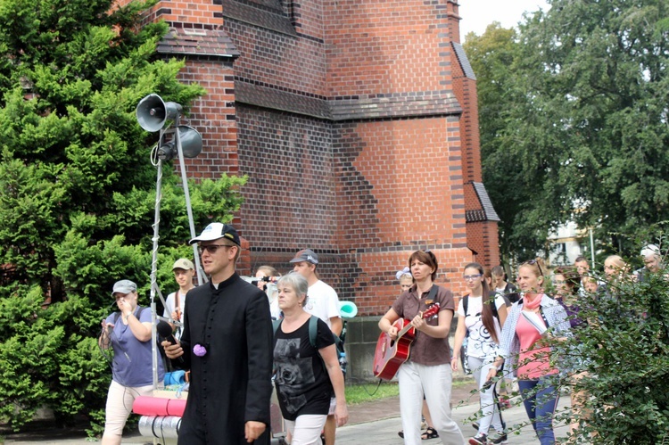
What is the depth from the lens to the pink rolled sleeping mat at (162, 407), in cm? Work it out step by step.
Edge pixels: (132, 404), (185, 408)
Physical span across the line of sight ≈ 37.0 cm
Apparent span = √((185 - 132)² + (408 - 404)²) = 53 px
Focal length ≈ 950 px
Depth = focal length · physical span / apparent span = 950 · 37.0 / 53 = 663.2 cm
